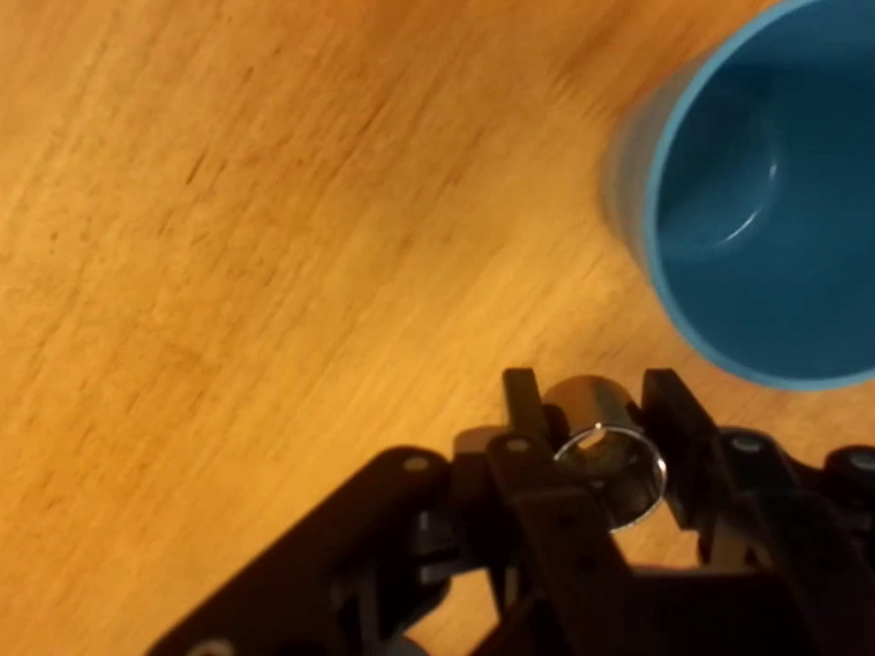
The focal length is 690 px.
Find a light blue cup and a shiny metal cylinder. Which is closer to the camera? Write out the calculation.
Light blue cup: at (826, 160), depth ~ 19.1 cm
Shiny metal cylinder: at (609, 456), depth ~ 15.2 cm
Comparison: 15.2 < 19.1
Closer: shiny metal cylinder
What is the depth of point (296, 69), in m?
0.195
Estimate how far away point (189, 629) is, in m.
0.082
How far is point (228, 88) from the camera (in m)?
0.196
